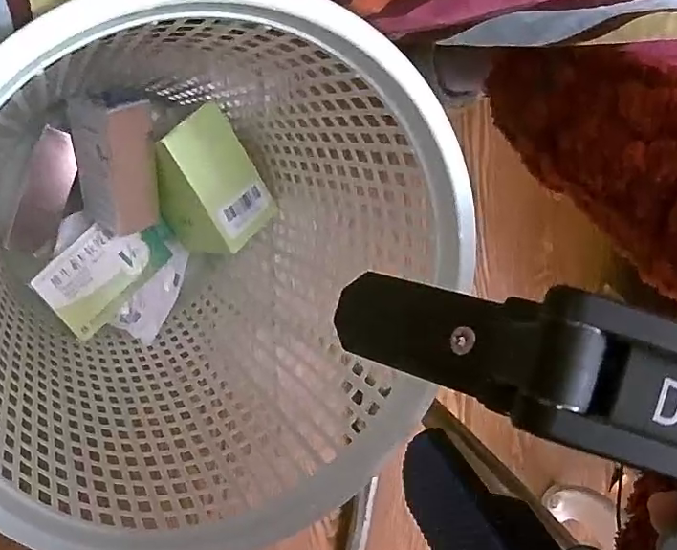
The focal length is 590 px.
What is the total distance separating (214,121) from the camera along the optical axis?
1.109 ft

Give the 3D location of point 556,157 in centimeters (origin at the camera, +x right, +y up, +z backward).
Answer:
(14.4, 7.3, -35.7)

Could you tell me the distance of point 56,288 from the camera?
1.053 feet

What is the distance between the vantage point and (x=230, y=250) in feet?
1.161

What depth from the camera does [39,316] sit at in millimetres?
345

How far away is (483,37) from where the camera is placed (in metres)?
0.307

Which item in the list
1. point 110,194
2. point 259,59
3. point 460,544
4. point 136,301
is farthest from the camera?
point 136,301

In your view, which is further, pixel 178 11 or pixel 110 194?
pixel 110 194

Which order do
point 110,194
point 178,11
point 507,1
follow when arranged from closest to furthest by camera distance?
point 178,11, point 507,1, point 110,194

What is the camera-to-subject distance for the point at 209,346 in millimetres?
379

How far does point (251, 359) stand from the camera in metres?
0.359

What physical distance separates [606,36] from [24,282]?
0.377 m

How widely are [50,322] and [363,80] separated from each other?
0.844ft

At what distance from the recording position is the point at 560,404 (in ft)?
0.238

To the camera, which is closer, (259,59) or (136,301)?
(259,59)

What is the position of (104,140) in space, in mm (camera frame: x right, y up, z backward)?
(-126, 76, -300)

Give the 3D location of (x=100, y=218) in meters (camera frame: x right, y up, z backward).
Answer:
(-0.142, 0.035, -0.335)

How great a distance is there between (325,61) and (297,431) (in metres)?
0.186

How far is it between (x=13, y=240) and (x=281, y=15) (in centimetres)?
23.9

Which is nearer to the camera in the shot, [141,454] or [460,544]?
[460,544]

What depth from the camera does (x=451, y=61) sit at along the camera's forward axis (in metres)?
0.464

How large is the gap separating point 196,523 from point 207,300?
186 millimetres

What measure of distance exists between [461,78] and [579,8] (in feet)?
0.778
